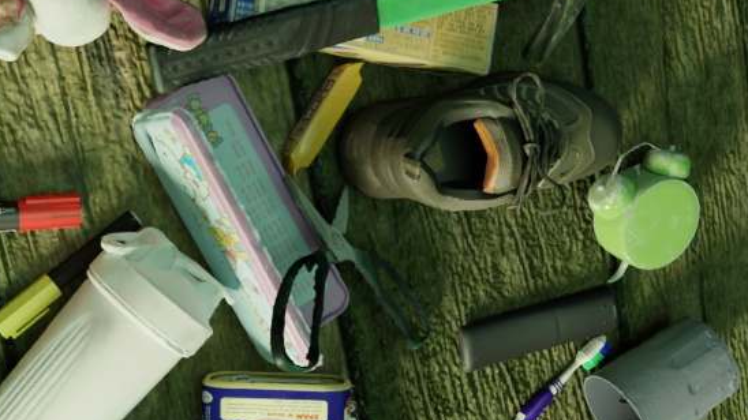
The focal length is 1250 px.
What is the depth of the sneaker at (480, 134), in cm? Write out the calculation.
Opposite edges: (343, 177), (616, 112)
Physical span across the view: about 20.7 cm
Span in pixels = sqrt((616 - 343)^2 + (177 - 112)^2) = 281 px
Distance = focal length * physical span / span in pixels = 1250 * 20.7 / 281 = 92.1 cm
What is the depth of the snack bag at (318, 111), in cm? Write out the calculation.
Opposite edges: (358, 62), (287, 171)
Physical span across the view: about 9.7 cm
Span in pixels = sqrt((358 - 287)^2 + (171 - 62)^2) = 130 px
Distance = focal length * physical span / span in pixels = 1250 * 9.7 / 130 = 93.3 cm
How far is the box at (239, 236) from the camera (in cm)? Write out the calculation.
Opposite edges: (162, 94), (306, 361)
Physical span across the view: about 21.5 cm
Span in pixels = sqrt((306 - 162)^2 + (361 - 94)^2) = 303 px
Distance = focal length * physical span / span in pixels = 1250 * 21.5 / 303 = 88.7 cm
